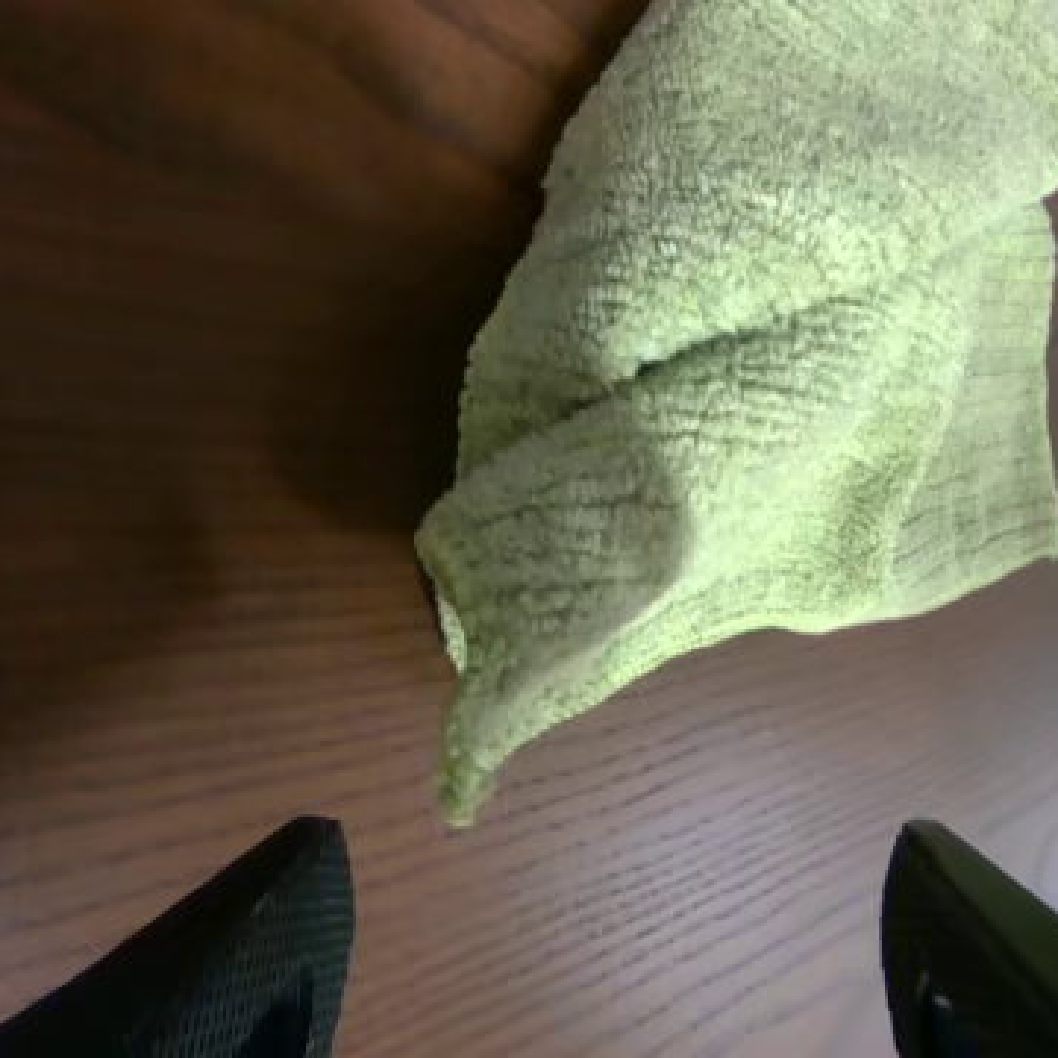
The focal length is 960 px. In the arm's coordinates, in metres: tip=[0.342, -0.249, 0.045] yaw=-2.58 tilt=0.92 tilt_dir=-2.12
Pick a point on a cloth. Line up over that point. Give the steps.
Cloth: at (756, 456)
Spot straight below the gripper: (286, 747)
Error right in the picture ~ 0.051 m
Error up in the picture ~ 0.040 m
Picture right, in the arm's axes = (cos(yaw), sin(yaw)) = (cos(-2.58), sin(-2.58)) = (-0.846, -0.533)
Picture up, in the arm's axes = (-sin(yaw), cos(yaw)) = (0.533, -0.846)
Move = error right * picture right + error up * picture up = 0.051 * (-0.846, -0.533) + 0.040 * (0.533, -0.846) = (-0.022, -0.061) m
Goal = tip + move = (0.342, -0.249) + (-0.022, -0.061) = (0.320, -0.310) m
Length of the move = sqrt((-0.022)**2 + (-0.061)**2) = 0.065 m
Lined up to begin with (within 0.02 m)? 0.065 >= 0.02, so no
